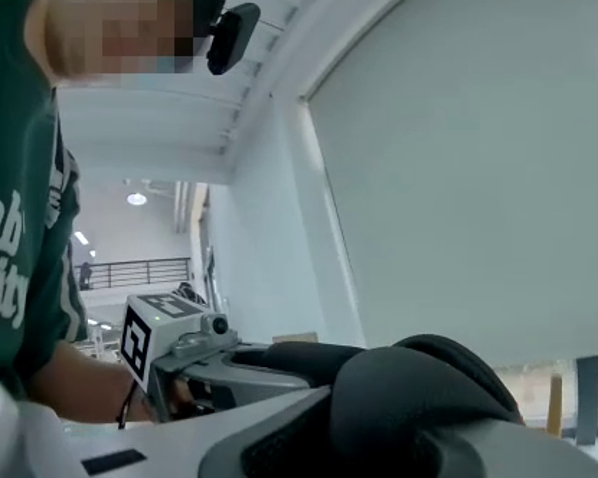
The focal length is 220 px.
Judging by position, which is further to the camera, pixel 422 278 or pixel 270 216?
pixel 270 216

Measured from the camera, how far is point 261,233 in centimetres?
165.6

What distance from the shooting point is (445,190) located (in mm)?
720

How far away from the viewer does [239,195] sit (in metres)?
2.14

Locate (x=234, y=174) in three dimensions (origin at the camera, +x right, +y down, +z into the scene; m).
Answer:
(-0.686, -0.677, 2.330)

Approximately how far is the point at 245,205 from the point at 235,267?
67.8 cm

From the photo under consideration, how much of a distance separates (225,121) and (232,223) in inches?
39.59

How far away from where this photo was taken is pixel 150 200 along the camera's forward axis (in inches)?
261.92

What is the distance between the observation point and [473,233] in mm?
618

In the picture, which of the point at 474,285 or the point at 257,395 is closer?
the point at 257,395

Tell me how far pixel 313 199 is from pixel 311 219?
136 mm

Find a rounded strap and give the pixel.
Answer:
[407, 385]

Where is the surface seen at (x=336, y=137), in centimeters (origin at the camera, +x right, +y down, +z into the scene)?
(21.0, -63.0, 130.2)

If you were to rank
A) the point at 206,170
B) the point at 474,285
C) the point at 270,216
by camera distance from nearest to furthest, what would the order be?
the point at 474,285 → the point at 270,216 → the point at 206,170

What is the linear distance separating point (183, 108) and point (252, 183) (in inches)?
37.91

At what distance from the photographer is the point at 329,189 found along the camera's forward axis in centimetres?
132.4

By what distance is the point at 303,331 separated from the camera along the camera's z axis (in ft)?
3.75

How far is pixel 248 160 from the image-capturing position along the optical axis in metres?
1.97
